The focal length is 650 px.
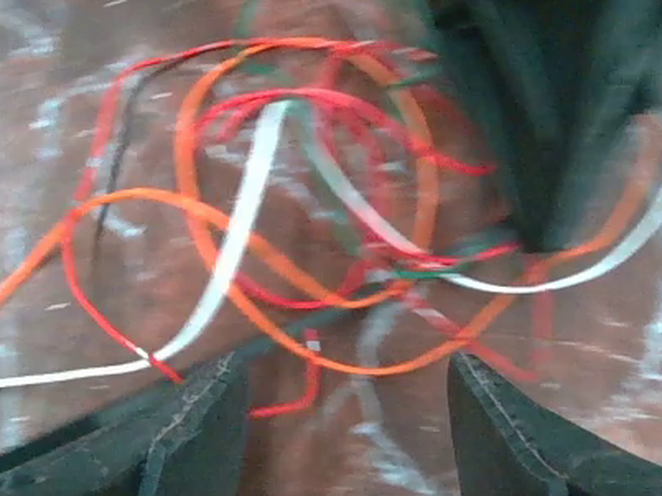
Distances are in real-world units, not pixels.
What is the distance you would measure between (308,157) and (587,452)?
5.76 inches

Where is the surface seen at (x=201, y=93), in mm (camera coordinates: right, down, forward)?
(-40, -48, 205)

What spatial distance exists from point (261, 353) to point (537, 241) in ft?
0.30

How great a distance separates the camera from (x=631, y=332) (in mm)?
241

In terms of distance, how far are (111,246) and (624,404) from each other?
0.18m

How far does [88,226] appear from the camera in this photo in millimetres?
180

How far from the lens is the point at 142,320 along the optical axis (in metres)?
0.18

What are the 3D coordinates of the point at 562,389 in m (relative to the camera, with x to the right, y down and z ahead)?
(0.081, 0.050, 0.222)

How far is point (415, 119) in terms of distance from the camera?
0.23 meters

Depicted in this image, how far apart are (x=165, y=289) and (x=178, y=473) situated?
0.11m

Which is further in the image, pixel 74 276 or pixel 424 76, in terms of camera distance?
pixel 424 76

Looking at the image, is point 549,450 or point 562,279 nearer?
point 549,450

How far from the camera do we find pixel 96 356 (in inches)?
6.74

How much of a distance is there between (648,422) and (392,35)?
0.17m

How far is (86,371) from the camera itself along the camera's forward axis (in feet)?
0.56

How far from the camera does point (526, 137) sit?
0.19 meters

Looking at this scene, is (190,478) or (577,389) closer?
(190,478)

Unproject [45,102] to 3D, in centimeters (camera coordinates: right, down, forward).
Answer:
(-8.0, -4.1, 18.6)

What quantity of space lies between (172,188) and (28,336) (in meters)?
0.06

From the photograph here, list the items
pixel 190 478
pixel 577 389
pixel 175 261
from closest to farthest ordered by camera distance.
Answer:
1. pixel 190 478
2. pixel 175 261
3. pixel 577 389

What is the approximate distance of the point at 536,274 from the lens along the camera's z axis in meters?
0.23

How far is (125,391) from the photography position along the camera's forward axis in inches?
6.74

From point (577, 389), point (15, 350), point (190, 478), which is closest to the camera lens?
point (190, 478)
